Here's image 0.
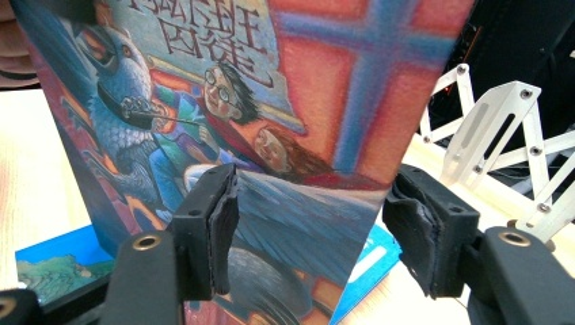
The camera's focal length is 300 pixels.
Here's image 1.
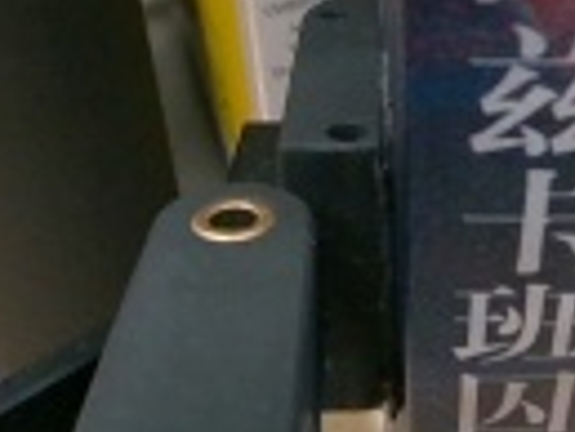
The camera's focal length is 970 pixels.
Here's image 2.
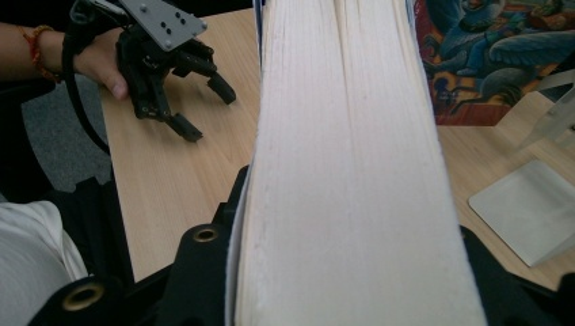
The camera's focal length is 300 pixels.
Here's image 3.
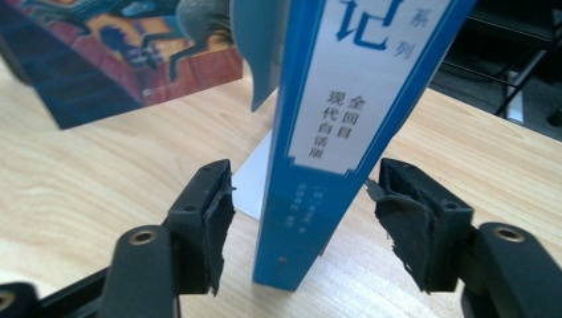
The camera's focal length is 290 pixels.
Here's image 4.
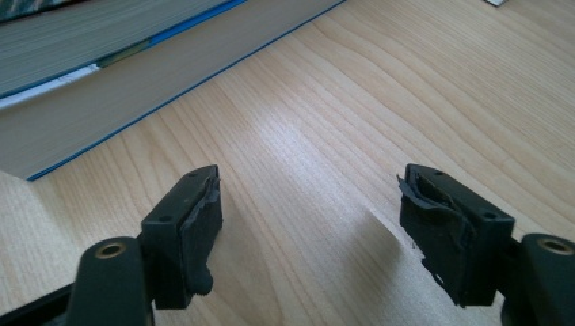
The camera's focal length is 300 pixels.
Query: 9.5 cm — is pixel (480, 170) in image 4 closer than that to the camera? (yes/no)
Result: no
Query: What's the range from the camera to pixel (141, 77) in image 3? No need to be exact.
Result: roughly 24 cm
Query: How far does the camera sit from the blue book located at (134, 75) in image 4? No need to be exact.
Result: roughly 11 cm
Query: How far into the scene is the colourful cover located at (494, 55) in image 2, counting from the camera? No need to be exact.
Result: roughly 32 cm
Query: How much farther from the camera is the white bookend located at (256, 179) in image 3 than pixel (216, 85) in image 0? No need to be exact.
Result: 14 cm
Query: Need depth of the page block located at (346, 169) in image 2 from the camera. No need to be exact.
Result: roughly 7 cm
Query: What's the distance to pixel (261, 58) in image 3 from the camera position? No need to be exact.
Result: roughly 19 cm
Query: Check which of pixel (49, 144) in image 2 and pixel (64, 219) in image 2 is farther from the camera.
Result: pixel (49, 144) in image 2
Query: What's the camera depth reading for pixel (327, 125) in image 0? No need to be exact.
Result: roughly 7 cm
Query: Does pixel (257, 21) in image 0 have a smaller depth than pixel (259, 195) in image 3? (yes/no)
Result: yes
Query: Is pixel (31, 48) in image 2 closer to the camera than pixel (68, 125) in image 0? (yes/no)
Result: no
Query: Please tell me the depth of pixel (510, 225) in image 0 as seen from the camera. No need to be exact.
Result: roughly 35 cm
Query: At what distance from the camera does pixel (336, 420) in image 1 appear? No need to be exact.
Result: roughly 18 cm
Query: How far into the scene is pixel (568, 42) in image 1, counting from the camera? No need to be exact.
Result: roughly 6 cm
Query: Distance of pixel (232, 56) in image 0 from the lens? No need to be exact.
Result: roughly 8 cm
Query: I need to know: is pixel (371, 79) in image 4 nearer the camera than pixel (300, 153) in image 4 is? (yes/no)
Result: no
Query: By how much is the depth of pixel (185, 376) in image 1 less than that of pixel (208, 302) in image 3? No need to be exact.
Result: 10 cm
